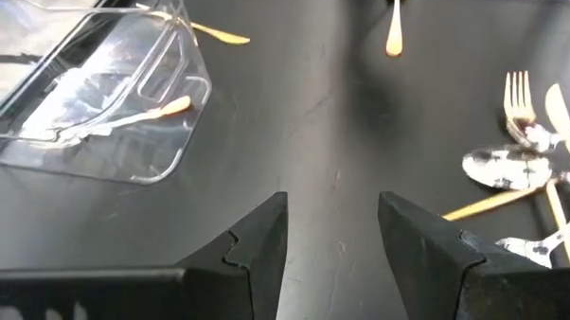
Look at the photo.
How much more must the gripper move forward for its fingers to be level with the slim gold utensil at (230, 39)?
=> 332 mm
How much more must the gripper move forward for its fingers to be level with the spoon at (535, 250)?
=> 87 mm
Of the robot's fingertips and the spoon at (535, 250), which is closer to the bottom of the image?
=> the spoon at (535, 250)
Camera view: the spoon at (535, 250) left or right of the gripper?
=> right
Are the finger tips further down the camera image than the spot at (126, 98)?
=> yes
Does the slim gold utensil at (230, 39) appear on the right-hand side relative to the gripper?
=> no
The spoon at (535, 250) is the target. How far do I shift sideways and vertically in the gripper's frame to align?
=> 156 mm right and 87 mm down
